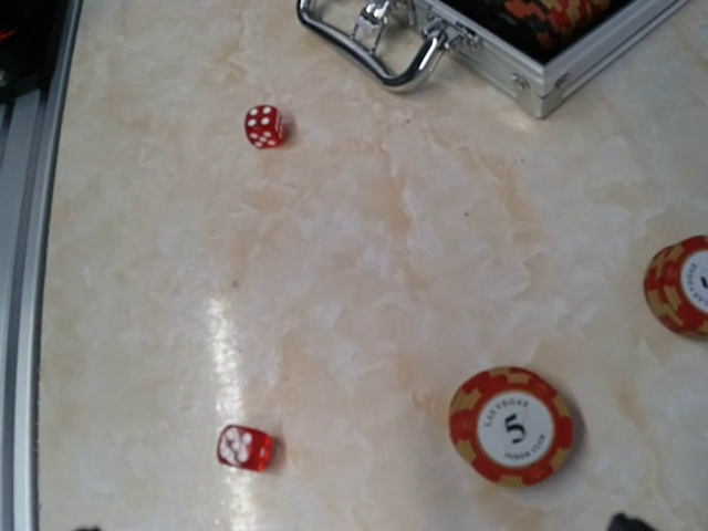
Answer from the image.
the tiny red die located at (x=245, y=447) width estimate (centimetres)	2.0
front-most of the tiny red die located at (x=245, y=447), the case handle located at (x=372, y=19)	tiny red die
